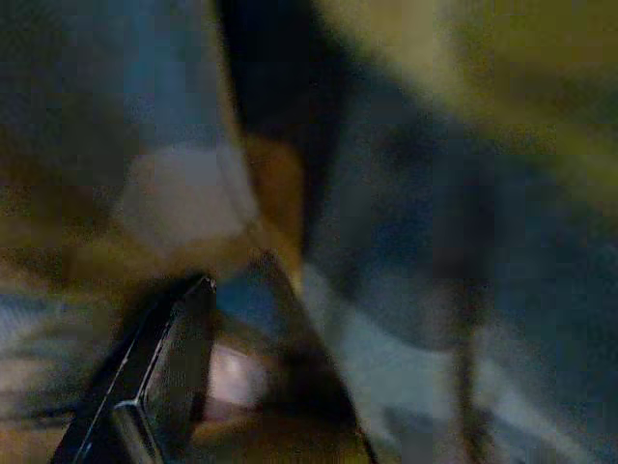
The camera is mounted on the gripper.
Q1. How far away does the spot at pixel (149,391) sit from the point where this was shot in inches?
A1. approx. 2.8 inches

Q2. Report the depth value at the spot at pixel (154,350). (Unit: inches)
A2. approx. 3.1 inches

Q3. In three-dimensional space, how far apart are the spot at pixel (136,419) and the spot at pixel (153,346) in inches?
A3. approx. 0.6 inches

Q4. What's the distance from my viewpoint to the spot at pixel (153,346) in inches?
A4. approx. 3.1 inches

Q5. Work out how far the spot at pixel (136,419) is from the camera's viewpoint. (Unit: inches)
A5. approx. 2.7 inches

